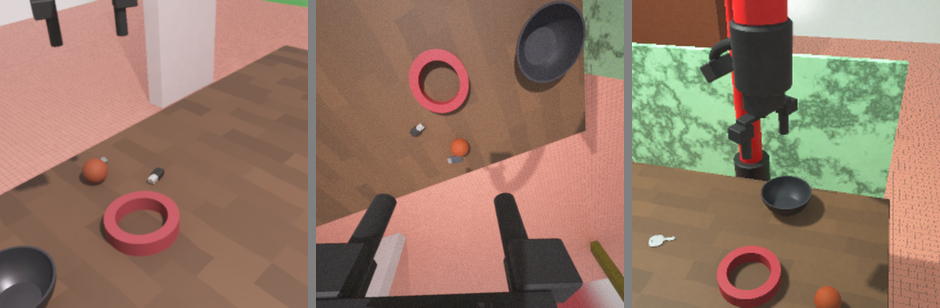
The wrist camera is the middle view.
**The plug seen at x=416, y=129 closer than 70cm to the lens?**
Yes

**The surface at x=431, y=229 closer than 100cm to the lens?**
No

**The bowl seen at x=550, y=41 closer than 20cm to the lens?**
No

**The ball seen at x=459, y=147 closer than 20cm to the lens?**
No

